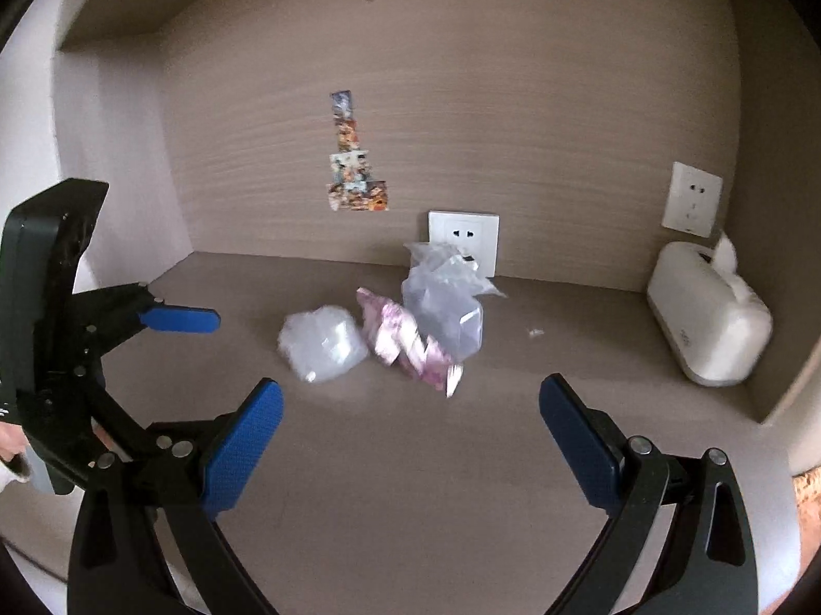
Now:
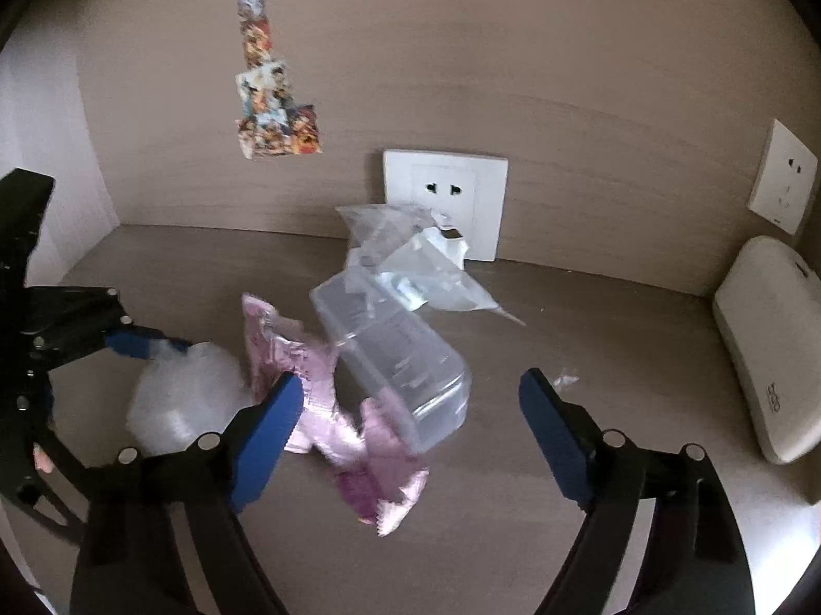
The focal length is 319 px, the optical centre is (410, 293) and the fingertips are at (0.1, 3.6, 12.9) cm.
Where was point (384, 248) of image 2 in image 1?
[432, 265]
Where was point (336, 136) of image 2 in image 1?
[398, 201]
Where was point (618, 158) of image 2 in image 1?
[567, 208]
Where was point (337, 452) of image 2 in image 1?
[415, 358]
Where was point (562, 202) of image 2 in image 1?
[536, 236]
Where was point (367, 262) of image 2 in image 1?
[423, 273]
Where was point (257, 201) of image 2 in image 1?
[339, 239]
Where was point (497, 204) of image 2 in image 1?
[494, 242]
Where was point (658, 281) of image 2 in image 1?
[604, 283]
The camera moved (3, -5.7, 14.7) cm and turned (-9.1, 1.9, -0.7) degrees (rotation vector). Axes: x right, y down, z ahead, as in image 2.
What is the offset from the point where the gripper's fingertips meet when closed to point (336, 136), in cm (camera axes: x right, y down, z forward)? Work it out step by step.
Same point in image 1: (398, 201)
Lens distortion: too large to triangulate
Depth by eye ~ 20.7 cm
Right of the camera ~ -5.4 cm
Down from the camera ~ -11.4 cm
Offset = (right, down, depth) - fingertips = (-5.4, -11.4, 20.7) - (0.1, 3.6, 12.9) = (-5.5, -15.0, 7.8) cm
Would closing now pinch that exact spot? no
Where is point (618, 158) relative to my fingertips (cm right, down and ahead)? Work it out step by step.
Same point in image 1: (567, 208)
Lens distortion: too large to triangulate
Depth by eye ~ 16.1 cm
Right of the camera ~ 13.6 cm
Down from the camera ~ -8.8 cm
Offset = (right, down, depth) - fingertips = (13.6, -8.8, 16.1) - (0.1, 3.6, 12.9) = (13.5, -12.4, 3.2) cm
Would closing now pinch that exact spot? no
